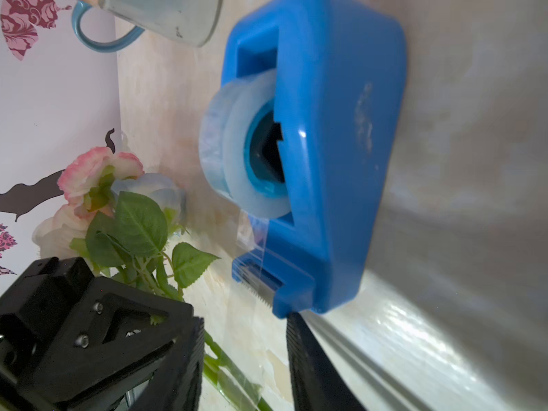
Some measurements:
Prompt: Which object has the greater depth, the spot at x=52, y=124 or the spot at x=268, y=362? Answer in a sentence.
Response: When the spot at x=52, y=124 and the spot at x=268, y=362 are compared by camera distance, the farther is the spot at x=52, y=124.

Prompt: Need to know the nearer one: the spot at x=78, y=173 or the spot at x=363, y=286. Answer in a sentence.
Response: Between the spot at x=363, y=286 and the spot at x=78, y=173, the nearer to the camera turns out to be the spot at x=363, y=286.

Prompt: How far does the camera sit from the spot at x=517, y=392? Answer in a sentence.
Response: The z-distance from the camera to the spot at x=517, y=392 is 0.08 m.

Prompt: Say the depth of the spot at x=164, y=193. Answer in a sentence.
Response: The spot at x=164, y=193 appears at a camera distance of 0.23 m.

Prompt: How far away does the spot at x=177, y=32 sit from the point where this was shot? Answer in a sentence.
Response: The image puts the spot at x=177, y=32 at a depth of 0.17 m.

